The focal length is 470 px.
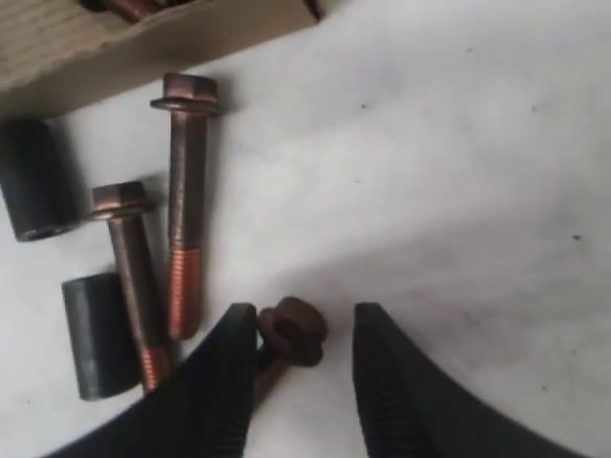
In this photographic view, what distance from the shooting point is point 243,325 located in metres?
0.10

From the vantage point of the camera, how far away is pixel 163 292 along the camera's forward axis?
0.479ft

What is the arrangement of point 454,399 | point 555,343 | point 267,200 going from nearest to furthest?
point 454,399
point 555,343
point 267,200

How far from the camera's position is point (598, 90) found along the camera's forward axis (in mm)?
116

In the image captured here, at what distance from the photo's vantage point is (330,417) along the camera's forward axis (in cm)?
13.3

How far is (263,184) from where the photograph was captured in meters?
0.14

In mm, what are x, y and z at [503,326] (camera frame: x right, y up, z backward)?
(51, -30, -121)

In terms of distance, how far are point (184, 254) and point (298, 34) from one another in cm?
7.2

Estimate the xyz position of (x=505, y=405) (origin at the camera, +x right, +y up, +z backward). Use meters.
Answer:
(0.051, -0.051, -0.121)

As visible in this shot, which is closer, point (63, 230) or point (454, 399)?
point (454, 399)

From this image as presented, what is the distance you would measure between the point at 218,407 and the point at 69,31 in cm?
13.5

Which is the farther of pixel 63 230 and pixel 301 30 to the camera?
pixel 63 230

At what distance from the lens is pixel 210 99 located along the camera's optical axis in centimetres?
13.1

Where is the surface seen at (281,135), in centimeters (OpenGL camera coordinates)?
(-0.7, 2.1, -13.7)

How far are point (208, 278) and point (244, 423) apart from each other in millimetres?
51

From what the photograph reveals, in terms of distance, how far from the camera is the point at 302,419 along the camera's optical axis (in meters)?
0.14

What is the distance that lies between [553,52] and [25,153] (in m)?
0.15

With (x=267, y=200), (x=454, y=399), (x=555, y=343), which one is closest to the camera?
(x=454, y=399)

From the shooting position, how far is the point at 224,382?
81mm

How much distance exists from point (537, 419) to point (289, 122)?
102mm

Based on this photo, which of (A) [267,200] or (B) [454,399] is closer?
(B) [454,399]

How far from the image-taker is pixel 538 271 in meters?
0.12

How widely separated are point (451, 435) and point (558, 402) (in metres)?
0.07
